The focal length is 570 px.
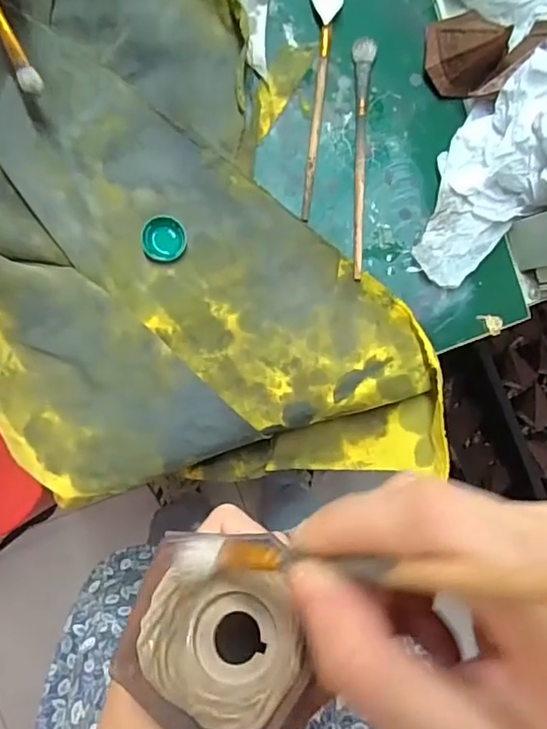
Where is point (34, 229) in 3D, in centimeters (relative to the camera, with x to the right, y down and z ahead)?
(-16.4, -9.2, 39.1)

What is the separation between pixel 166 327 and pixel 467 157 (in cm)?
26.2

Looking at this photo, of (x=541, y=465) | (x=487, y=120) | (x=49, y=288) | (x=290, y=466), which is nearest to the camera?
(x=49, y=288)

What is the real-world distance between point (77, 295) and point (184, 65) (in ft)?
0.618

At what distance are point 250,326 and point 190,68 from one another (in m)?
0.194

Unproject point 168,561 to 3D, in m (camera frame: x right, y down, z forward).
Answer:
(-0.035, 0.066, 0.191)

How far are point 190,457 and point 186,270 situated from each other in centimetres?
14.5

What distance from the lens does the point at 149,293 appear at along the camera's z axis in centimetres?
42.6

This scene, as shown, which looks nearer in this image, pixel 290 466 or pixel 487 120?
pixel 487 120

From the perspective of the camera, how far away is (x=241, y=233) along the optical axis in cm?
43.1

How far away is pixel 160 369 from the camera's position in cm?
41.4

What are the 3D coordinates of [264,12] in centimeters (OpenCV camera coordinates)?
(-0.7, -26.1, 42.4)

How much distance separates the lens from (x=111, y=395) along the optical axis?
0.413 meters

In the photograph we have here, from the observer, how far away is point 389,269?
1.497 ft

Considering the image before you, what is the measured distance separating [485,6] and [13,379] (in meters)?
0.460

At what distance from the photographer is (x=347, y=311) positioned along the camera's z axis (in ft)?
1.484

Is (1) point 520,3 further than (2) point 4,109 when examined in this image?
Yes

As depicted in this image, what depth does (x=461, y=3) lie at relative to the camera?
1.456ft

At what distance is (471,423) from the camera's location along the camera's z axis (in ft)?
3.308

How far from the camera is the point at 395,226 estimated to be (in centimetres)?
45.4

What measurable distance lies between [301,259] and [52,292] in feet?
0.599

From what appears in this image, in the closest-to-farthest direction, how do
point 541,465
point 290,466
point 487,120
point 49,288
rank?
point 49,288 < point 487,120 < point 290,466 < point 541,465

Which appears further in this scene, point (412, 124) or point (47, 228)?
point (412, 124)
